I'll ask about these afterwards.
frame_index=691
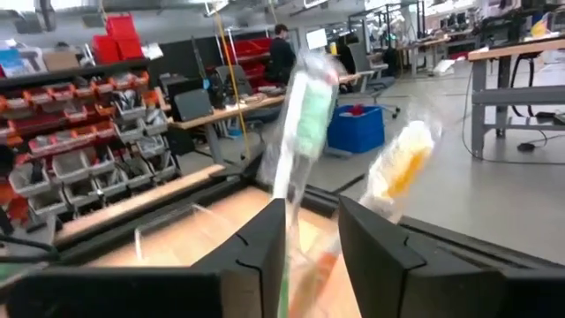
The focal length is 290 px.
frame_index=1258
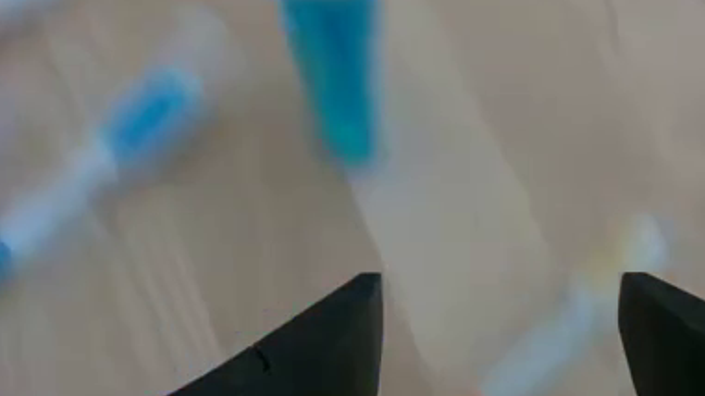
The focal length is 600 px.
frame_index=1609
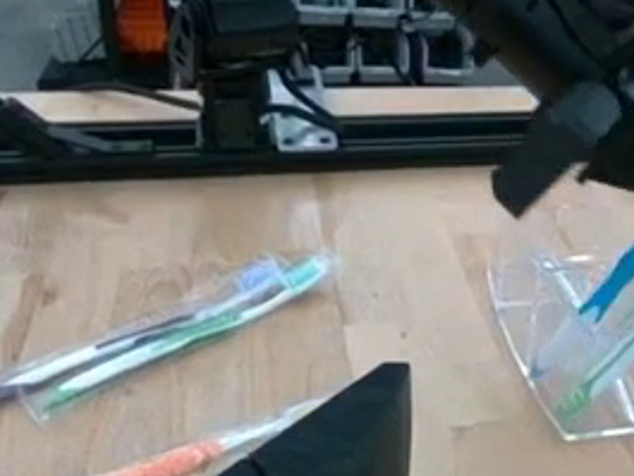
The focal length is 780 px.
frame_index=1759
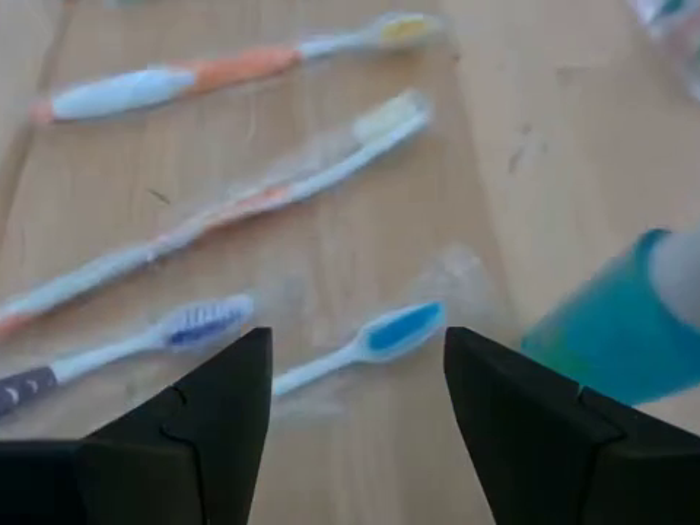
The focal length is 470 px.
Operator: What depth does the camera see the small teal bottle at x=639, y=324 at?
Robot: 0.11 metres
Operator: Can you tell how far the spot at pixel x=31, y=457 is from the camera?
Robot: 0.03 metres
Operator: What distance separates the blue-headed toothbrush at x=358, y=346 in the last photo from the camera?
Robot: 0.16 metres
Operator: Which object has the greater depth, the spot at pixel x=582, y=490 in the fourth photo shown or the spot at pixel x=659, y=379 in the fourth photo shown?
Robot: The spot at pixel x=659, y=379 in the fourth photo shown
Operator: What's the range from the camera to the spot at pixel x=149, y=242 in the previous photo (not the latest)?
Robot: 0.59 metres
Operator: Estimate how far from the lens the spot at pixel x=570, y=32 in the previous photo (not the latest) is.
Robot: 0.32 metres
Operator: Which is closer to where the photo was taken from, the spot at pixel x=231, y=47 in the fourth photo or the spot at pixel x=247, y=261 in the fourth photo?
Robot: The spot at pixel x=247, y=261 in the fourth photo
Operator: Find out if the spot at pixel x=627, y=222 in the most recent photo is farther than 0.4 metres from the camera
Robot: No
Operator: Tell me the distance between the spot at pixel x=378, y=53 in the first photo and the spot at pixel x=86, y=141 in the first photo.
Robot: 5.22 metres
